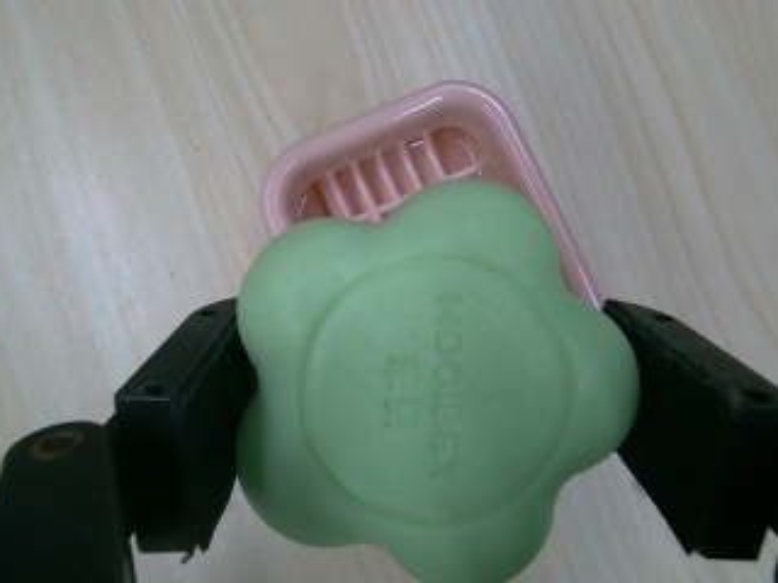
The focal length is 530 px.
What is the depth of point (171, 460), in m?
0.064
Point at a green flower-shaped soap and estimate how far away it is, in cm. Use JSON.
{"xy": [448, 394], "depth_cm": 6.6}
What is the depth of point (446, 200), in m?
0.072
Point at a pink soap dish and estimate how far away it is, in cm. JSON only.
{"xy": [441, 137], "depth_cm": 17.0}
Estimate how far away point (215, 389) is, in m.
0.072
